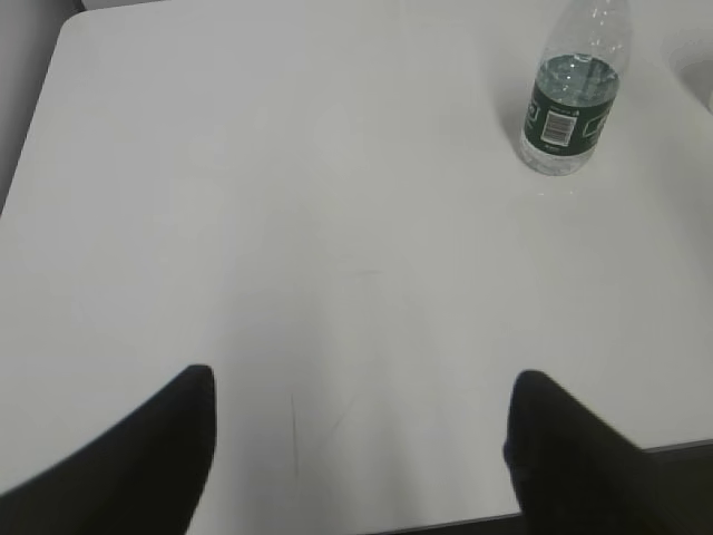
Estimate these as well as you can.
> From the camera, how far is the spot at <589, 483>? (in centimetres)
8.5 cm
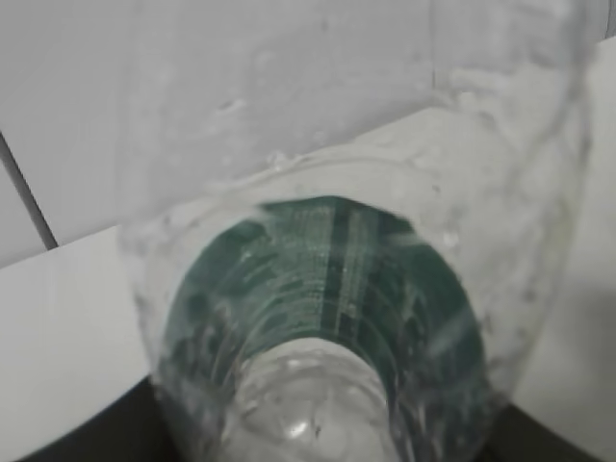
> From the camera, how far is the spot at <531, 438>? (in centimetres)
7.2 cm
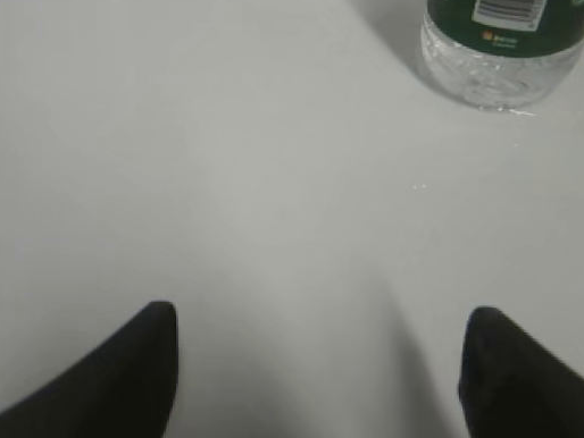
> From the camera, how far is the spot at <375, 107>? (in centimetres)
21.1 cm
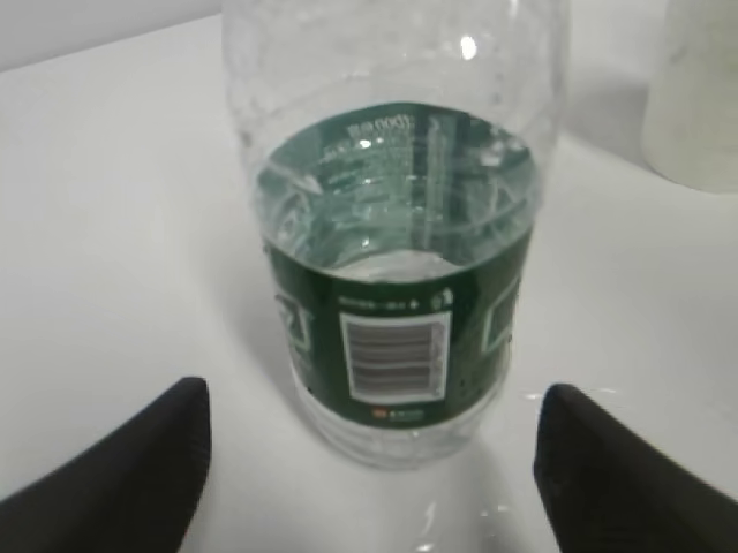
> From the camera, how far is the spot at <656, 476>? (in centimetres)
8.4 cm
